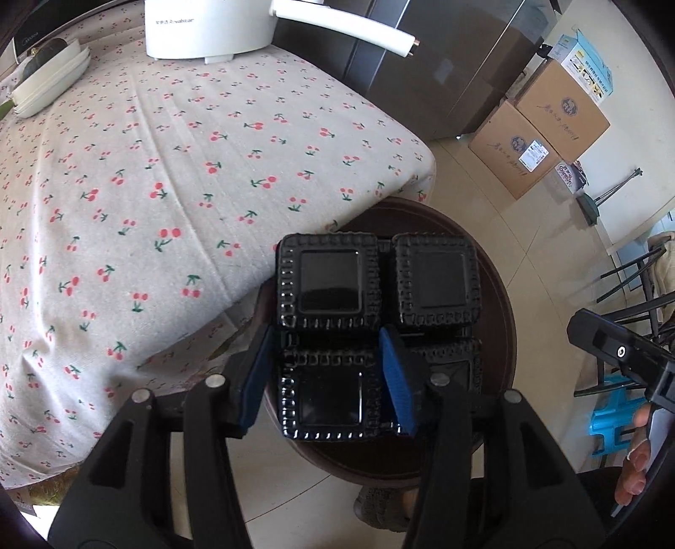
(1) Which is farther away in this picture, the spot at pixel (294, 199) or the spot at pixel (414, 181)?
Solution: The spot at pixel (414, 181)
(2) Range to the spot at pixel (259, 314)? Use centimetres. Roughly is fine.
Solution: 16 cm
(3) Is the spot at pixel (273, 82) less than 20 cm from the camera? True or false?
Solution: False
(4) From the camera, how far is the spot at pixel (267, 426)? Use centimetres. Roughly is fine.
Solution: 37 cm
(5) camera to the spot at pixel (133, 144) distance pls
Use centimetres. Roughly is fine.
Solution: 16 cm
